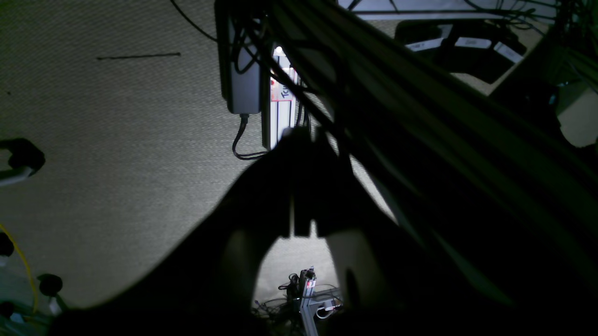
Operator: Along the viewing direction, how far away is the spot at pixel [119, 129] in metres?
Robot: 0.608 metres
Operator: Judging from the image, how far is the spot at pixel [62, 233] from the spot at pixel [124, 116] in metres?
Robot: 0.499 metres
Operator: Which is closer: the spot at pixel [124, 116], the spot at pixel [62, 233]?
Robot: the spot at pixel [124, 116]
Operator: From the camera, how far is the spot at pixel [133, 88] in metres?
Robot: 0.557 metres
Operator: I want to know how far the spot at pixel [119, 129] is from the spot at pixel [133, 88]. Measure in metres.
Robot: 0.118 metres
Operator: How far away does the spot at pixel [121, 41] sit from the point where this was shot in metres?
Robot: 0.499 metres
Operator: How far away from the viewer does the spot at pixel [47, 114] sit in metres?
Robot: 0.553 metres
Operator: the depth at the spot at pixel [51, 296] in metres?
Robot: 0.911 metres
